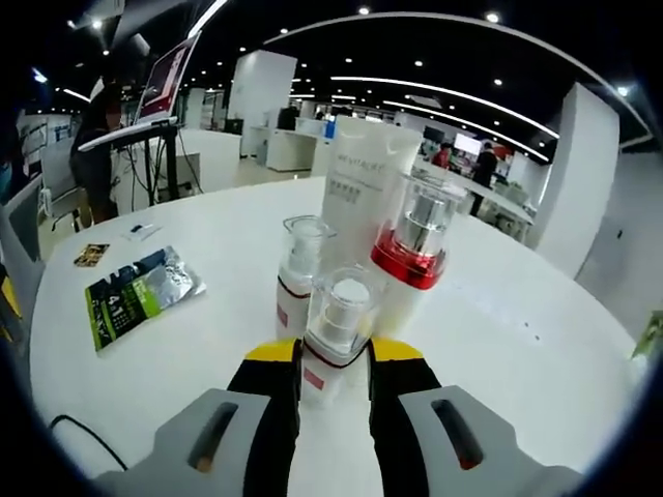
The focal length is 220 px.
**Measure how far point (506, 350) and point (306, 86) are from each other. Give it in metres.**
Best guess: 6.309 m.

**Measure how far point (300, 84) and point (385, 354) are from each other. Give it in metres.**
Best guess: 6.323 m.

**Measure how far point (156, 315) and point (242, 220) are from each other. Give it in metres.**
Best guess: 0.236 m.

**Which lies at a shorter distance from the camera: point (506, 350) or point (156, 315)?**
The nearer one is point (156, 315).

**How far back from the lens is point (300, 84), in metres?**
That's 4.639 m.

